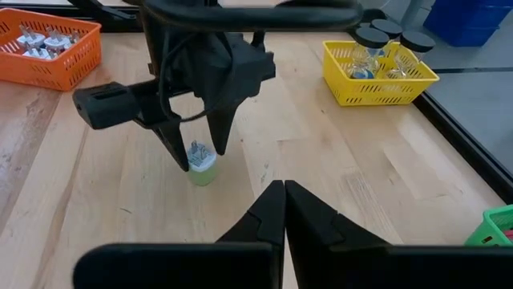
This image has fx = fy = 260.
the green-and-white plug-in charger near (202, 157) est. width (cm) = 3
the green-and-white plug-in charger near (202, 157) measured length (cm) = 5
